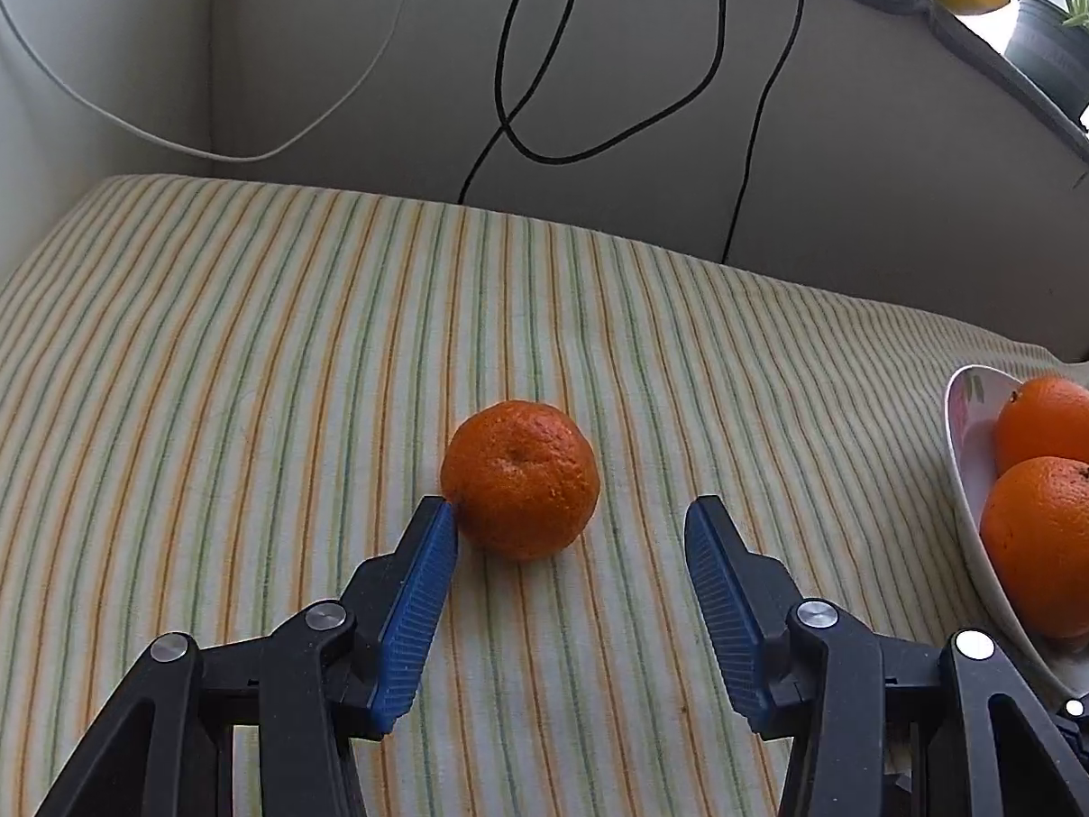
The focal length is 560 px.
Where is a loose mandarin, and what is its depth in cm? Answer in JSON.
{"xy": [517, 477], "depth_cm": 12.1}
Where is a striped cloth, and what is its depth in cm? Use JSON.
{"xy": [220, 353], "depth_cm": 14.7}
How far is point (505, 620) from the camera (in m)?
0.124
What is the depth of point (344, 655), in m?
0.071
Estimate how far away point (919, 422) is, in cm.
22.4
